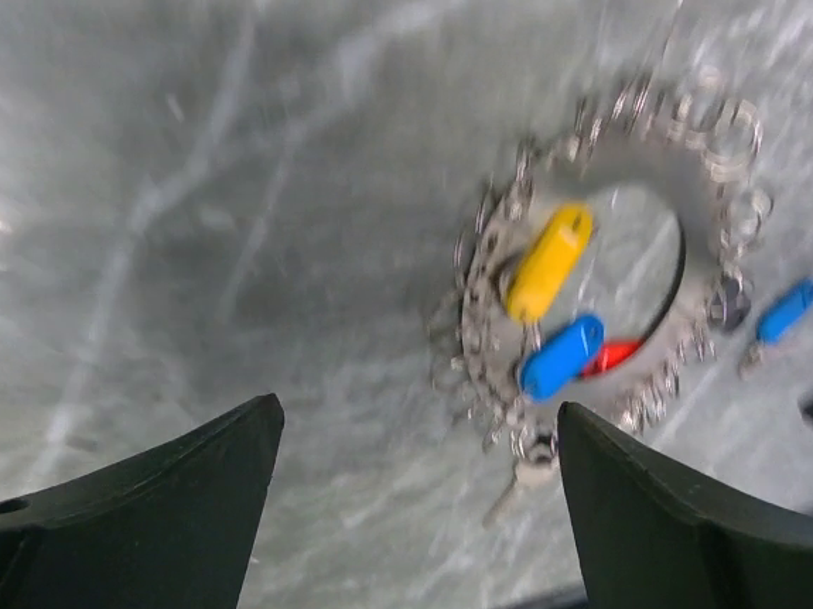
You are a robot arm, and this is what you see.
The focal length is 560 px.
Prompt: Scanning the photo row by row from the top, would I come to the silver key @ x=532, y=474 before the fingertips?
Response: no

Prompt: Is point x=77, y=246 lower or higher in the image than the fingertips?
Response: higher

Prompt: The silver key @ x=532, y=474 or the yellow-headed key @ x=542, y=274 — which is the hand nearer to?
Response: the yellow-headed key

